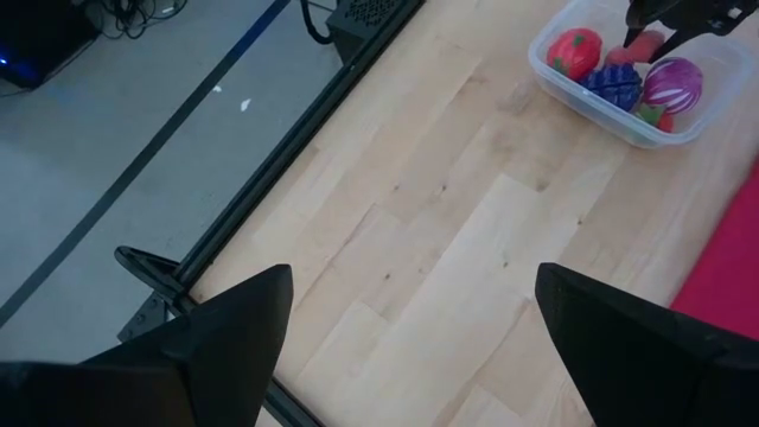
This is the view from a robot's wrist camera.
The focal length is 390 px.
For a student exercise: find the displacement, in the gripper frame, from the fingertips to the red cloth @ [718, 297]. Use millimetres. Right by 281 mm; down by 122 mm; forward by 191 mm
